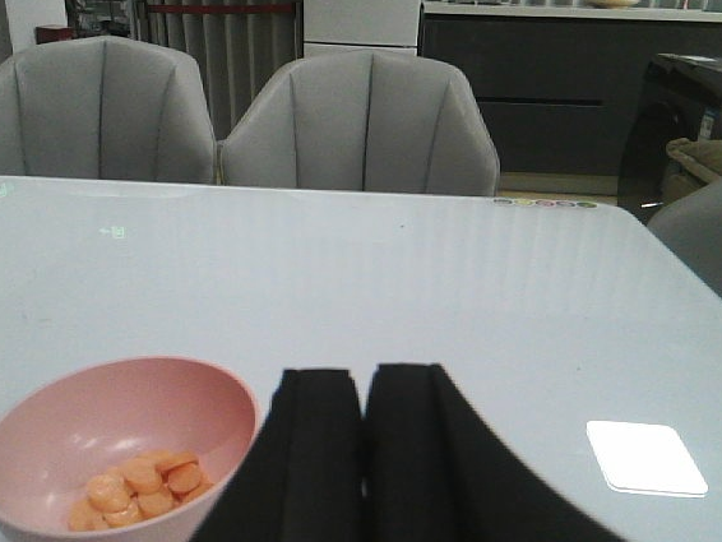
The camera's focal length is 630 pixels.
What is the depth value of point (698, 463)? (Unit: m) 0.403
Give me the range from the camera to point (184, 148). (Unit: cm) 108.1
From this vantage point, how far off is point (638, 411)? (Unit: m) 0.450
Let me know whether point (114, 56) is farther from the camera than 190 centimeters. no
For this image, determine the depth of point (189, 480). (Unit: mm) 348
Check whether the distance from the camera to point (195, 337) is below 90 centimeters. yes
